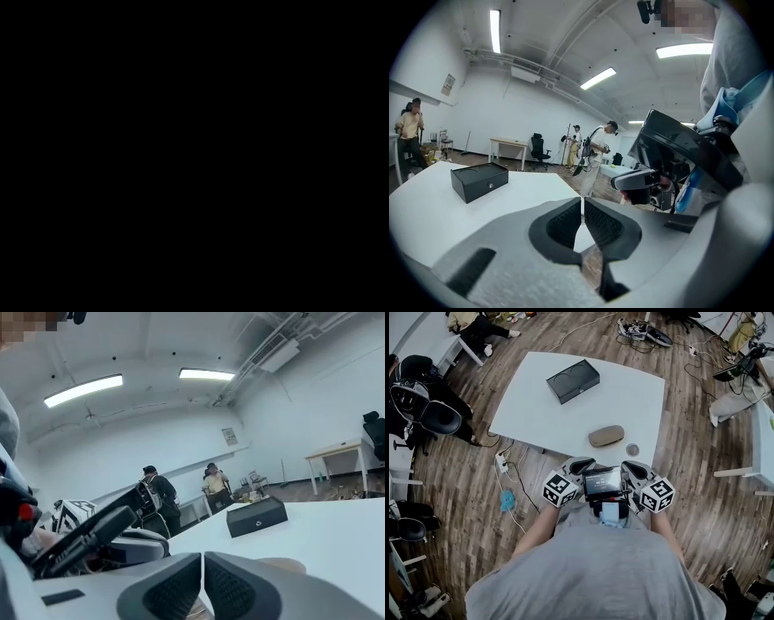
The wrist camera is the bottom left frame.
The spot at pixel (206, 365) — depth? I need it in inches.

Approximately 106.3 in

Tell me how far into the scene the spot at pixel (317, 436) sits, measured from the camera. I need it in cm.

Approximately 225.8 cm

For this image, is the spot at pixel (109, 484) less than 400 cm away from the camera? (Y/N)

Y

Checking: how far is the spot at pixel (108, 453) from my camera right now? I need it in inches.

Approximately 108.6 in

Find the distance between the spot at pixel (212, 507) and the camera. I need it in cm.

Approximately 291.7 cm

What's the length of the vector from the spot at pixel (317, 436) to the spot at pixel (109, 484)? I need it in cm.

Approximately 467.7 cm

